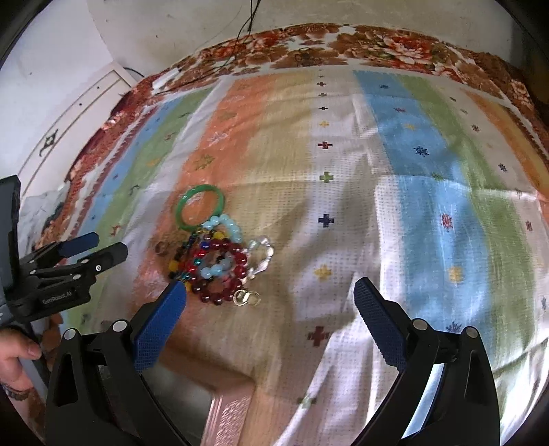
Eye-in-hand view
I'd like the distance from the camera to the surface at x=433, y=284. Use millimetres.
152 millimeters
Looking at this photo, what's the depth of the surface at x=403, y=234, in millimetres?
181 millimeters
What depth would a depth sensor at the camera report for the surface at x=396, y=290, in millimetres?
160 millimeters
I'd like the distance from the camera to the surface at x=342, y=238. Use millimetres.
198 millimeters
